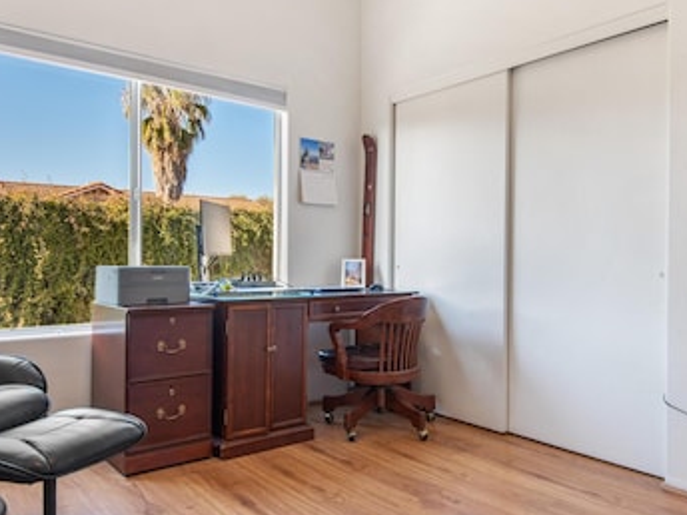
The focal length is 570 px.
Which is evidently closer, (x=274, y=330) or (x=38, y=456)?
(x=38, y=456)

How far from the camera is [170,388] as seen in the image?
2732 mm

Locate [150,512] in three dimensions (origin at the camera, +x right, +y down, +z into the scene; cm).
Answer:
(-74, 99, 222)

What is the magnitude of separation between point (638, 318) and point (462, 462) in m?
1.10

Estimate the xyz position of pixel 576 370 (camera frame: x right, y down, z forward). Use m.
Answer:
(1.22, 0.59, 2.87)

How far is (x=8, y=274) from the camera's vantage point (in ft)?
9.91

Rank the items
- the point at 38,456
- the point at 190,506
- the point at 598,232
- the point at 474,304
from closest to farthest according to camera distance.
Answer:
the point at 38,456, the point at 190,506, the point at 598,232, the point at 474,304

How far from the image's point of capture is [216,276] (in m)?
3.62

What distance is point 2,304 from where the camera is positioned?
9.81ft

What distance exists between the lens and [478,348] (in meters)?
3.35

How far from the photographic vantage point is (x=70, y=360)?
3.04 meters

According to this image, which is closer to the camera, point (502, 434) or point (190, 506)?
point (190, 506)

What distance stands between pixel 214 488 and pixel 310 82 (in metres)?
2.69

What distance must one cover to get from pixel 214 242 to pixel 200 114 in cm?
85

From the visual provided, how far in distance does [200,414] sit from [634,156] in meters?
2.44

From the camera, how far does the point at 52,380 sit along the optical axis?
2.98 metres

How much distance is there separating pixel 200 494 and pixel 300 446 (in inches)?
28.6

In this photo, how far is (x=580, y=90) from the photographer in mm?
2885

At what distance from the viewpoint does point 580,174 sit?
288 centimetres

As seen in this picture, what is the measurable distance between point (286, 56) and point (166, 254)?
154 cm

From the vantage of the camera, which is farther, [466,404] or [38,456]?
[466,404]

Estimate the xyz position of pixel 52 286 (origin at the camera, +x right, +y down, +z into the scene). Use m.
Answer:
(-1.55, 0.16, 3.15)

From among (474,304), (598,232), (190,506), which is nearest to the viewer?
(190,506)
